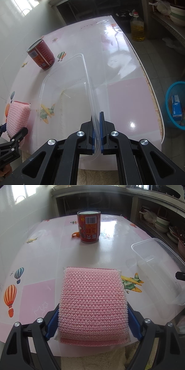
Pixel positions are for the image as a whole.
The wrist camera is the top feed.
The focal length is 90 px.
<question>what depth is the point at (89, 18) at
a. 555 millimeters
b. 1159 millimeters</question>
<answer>b</answer>
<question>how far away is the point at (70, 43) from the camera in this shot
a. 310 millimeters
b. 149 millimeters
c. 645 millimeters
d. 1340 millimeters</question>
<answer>a</answer>
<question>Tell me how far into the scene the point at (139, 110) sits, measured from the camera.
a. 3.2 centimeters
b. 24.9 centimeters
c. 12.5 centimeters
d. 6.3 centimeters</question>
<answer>c</answer>
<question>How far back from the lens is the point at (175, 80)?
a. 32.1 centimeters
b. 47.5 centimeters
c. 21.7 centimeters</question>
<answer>b</answer>
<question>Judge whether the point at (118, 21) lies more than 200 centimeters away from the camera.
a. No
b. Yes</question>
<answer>a</answer>
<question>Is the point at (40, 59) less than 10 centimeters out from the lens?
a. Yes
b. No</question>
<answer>b</answer>
